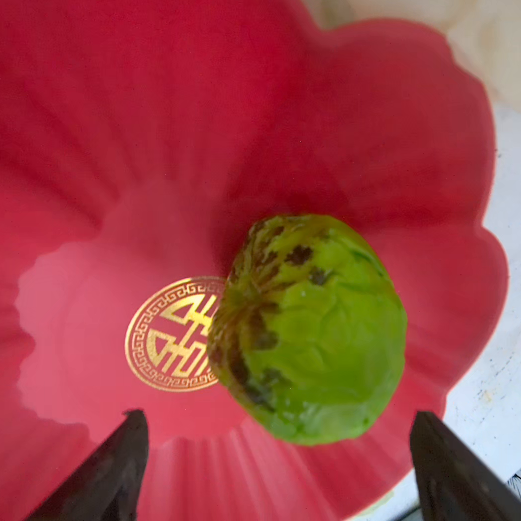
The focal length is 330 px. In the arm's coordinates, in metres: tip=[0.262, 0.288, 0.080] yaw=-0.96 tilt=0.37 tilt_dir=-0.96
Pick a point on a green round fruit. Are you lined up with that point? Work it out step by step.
Green round fruit: at (311, 333)
Spot straight below the gripper: (276, 432)
Error right in the picture ≈ 0.013 m
Error up in the picture ≈ 0.025 m
Picture right, in the arm's axes = (cos(yaw), sin(yaw)) = (cos(-0.96), sin(-0.96)) = (0.574, -0.819)
Picture up, in the arm's axes = (-sin(yaw), cos(yaw)) = (0.819, 0.574)
Move = error right × picture right + error up × picture up = 0.013 × (0.574, -0.819) + 0.025 × (0.819, 0.574) = (0.028, 0.004) m
New position = tip + move = (0.262, 0.288) + (0.028, 0.004) = (0.290, 0.292) m
Length of the move = √(0.028² + 0.004²) = 0.028 m
Lined up (within 0.02 m)? 0.028 ≥ 0.02, so no
